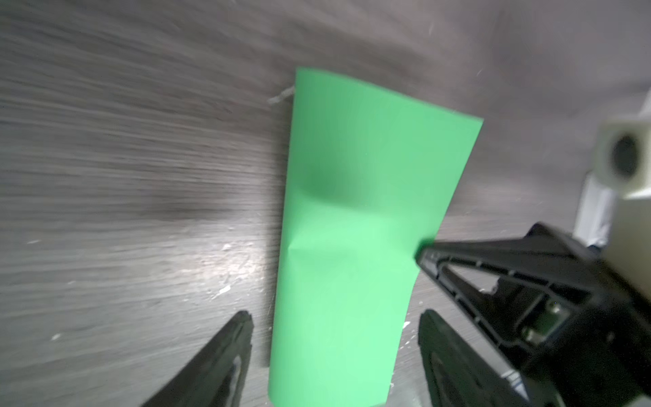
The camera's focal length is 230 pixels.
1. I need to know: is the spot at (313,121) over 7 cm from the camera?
yes
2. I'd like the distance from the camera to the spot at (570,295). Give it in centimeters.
11.3 cm
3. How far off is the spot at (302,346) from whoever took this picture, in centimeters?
14.7 cm
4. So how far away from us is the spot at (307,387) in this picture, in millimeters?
158 mm
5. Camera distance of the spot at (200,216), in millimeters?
123 mm
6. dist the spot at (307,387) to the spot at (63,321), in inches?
5.5 in
